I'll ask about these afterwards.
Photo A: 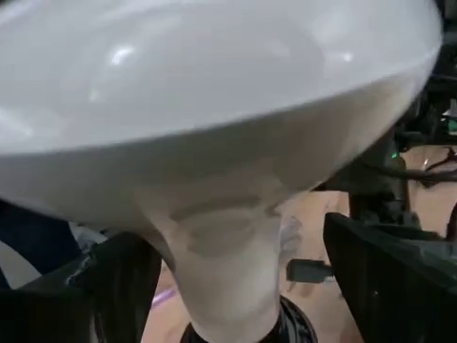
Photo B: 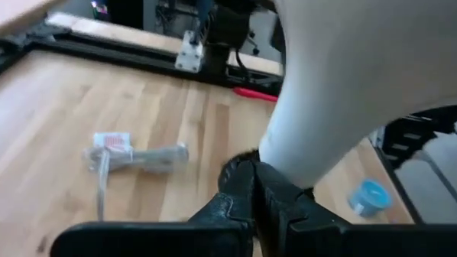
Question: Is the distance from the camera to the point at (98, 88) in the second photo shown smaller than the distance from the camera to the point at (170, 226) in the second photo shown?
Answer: no

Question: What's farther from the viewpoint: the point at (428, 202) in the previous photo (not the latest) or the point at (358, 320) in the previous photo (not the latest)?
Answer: the point at (428, 202) in the previous photo (not the latest)

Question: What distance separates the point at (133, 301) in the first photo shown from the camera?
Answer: 7.6 cm

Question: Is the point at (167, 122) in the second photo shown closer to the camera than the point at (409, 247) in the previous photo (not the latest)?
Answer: no

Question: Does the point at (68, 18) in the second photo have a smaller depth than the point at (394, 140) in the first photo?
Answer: no

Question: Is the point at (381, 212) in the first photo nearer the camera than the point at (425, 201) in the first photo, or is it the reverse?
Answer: the point at (381, 212) in the first photo

